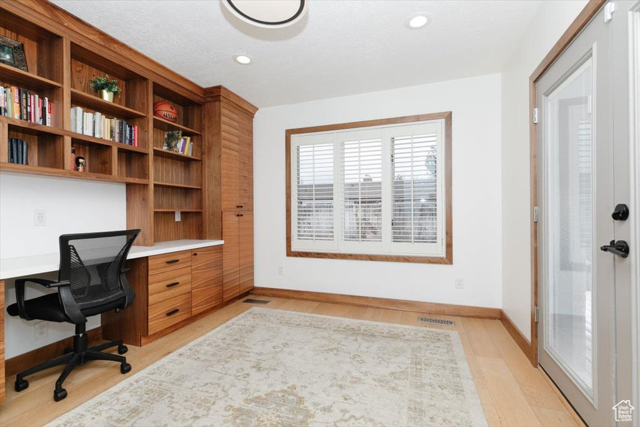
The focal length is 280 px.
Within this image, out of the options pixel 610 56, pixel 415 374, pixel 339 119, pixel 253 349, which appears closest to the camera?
pixel 610 56

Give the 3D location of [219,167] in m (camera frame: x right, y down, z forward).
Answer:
(-1.23, -0.55, 3.42)

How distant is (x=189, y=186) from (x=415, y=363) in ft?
9.58

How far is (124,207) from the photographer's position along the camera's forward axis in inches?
114

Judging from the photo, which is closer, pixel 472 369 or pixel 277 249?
pixel 472 369

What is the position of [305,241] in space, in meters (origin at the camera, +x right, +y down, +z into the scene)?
(-0.19, 0.38, 3.82)

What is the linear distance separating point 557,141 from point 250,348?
272 cm

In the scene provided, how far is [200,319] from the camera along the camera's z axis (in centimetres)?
306

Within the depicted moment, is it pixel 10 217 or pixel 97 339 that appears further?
pixel 97 339

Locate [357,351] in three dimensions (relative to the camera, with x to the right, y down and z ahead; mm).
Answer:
(310, 1145, 2340)

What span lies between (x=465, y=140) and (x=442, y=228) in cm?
102

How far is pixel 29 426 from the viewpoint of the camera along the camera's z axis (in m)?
1.51

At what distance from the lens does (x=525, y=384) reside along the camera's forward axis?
6.11 ft

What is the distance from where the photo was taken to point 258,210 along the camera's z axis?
408cm

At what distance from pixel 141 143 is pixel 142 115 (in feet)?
0.88

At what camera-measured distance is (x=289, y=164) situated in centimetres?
388

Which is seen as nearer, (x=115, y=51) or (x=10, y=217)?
(x=10, y=217)

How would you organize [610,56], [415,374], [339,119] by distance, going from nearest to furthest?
[610,56] → [415,374] → [339,119]

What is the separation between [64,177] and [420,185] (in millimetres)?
3421

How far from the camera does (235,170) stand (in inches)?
144

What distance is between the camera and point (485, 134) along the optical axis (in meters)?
3.09

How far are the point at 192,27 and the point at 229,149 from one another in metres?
1.47

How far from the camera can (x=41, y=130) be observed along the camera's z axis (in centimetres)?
200
